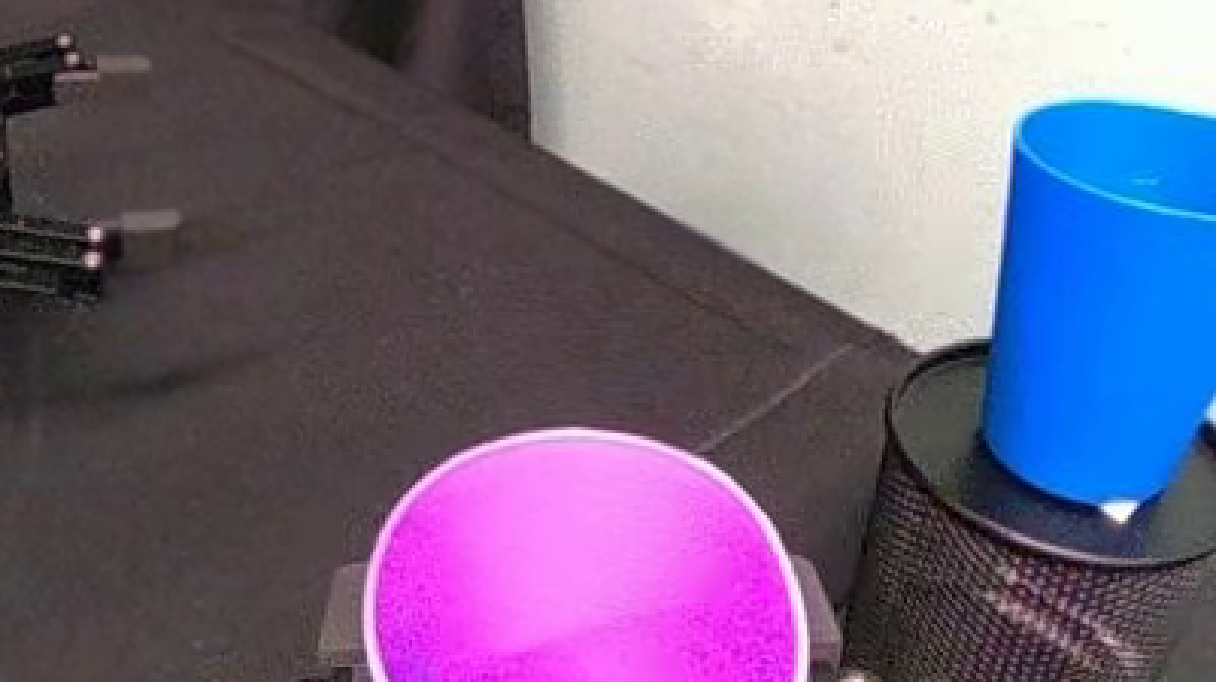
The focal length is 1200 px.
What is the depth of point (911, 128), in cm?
79.1
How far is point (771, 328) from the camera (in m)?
0.51
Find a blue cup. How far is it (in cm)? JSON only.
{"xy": [1159, 222], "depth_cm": 23.7}
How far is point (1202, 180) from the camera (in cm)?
28.2
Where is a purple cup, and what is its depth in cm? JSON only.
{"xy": [586, 638], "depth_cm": 17.1}
